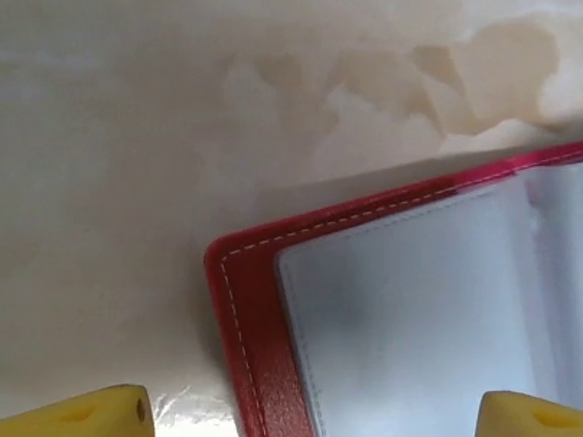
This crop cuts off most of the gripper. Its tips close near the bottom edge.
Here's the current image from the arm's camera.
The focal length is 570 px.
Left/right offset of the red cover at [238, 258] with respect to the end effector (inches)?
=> 0.6 inches to the left
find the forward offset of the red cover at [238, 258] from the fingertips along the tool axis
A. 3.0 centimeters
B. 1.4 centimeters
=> A
